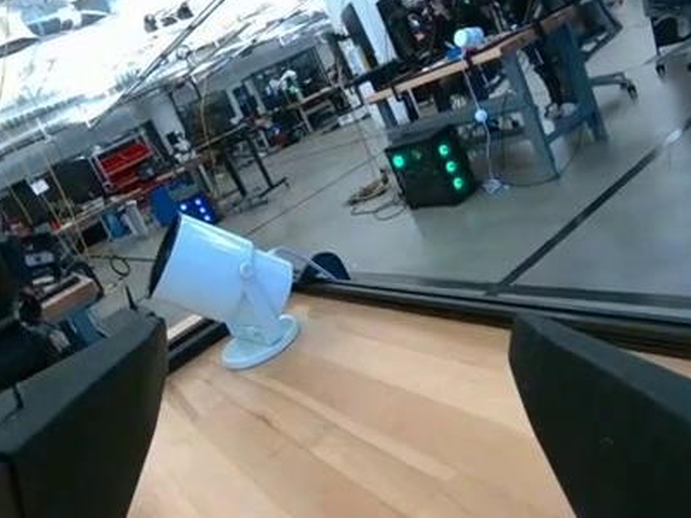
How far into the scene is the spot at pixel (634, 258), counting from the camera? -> 2.25 m.
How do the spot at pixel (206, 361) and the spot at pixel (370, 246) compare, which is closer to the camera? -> The nearer one is the spot at pixel (206, 361).
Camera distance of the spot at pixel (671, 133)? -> About 3.27 m from the camera.
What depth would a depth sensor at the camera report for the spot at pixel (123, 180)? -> It's about 5.30 m away.
